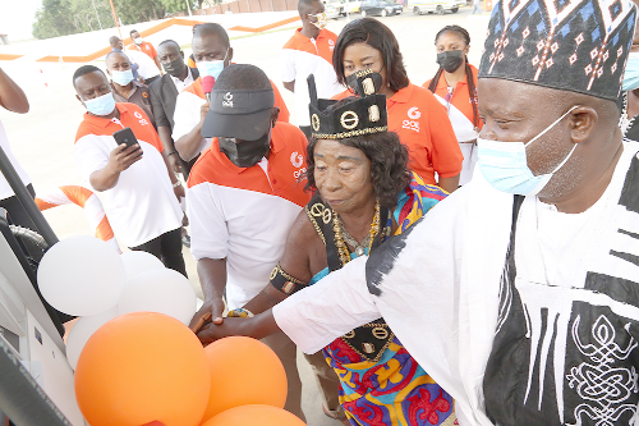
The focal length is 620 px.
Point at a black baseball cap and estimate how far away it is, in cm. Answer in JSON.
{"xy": [239, 114], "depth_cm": 178.2}
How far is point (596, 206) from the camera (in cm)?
114.7
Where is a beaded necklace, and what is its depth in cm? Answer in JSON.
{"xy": [352, 241], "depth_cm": 159.4}
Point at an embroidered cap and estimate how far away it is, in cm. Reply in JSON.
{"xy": [349, 111], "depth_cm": 151.8}
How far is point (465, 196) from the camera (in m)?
1.294
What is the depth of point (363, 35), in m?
2.056
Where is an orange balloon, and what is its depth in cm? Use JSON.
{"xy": [142, 374], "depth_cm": 109.2}
